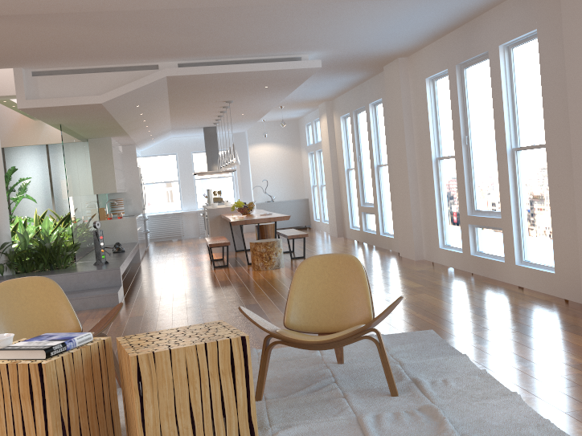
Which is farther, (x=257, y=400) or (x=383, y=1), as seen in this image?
(x=383, y=1)

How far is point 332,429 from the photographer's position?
347cm

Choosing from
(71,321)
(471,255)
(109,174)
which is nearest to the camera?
(71,321)

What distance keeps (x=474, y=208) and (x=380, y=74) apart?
353 centimetres

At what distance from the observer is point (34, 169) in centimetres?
1324

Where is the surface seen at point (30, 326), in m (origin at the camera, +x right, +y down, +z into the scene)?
(-1.69, 0.71, 4.75)

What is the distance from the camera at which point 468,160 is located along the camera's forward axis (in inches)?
310

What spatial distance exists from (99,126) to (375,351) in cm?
710

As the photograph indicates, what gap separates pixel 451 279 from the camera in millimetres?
7609

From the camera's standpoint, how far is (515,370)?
411cm

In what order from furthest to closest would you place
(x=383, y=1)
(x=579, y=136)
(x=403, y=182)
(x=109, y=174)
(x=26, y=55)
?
(x=109, y=174) → (x=403, y=182) → (x=26, y=55) → (x=383, y=1) → (x=579, y=136)

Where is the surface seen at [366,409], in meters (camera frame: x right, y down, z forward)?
(0.39, 0.99, 3.67)

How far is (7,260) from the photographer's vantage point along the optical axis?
9.10 meters

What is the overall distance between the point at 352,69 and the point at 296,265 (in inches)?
114

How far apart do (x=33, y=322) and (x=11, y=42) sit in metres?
3.09

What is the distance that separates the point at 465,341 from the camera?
4.90m

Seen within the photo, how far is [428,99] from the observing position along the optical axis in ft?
28.8

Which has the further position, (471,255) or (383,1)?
(471,255)

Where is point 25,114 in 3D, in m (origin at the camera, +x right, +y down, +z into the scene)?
(-4.39, -1.72, 12.06)

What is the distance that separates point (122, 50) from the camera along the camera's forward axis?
739 cm

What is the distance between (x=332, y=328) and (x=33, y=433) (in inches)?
70.1

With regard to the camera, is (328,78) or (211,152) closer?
(328,78)

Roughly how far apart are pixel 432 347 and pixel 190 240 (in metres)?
12.9
